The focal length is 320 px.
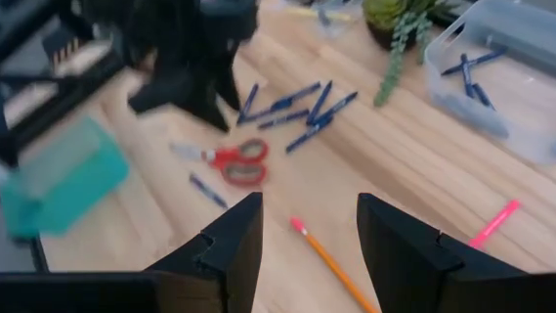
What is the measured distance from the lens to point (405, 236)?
7.4 cm

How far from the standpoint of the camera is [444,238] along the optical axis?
2.87 inches

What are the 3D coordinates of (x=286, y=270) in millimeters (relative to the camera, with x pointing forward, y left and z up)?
(394, -11, -140)

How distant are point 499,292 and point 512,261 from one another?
1.213ft

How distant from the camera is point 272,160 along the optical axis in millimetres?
477

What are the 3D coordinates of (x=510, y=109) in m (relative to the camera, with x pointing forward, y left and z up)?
(0.408, -0.307, 0.062)

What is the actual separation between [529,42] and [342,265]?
380mm

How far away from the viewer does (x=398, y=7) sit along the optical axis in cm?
44.8

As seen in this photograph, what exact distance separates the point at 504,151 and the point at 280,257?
1.016 ft

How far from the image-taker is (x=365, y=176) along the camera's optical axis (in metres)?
0.424

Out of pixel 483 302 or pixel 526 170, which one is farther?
pixel 526 170

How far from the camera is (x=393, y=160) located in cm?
42.3

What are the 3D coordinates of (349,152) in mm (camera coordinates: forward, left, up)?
(448, -101, 6)

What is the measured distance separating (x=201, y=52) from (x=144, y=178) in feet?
1.005

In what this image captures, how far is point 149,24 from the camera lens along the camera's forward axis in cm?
28.3

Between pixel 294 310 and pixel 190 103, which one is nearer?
pixel 190 103

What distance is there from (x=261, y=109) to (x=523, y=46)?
0.383m

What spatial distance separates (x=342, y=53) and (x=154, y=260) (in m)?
0.441

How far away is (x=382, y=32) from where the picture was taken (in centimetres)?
46.9

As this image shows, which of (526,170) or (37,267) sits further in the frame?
(37,267)

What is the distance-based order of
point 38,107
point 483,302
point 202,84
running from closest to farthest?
point 483,302, point 202,84, point 38,107

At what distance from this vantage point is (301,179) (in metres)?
0.448

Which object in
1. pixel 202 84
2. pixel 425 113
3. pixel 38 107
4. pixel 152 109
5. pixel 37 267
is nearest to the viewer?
pixel 152 109
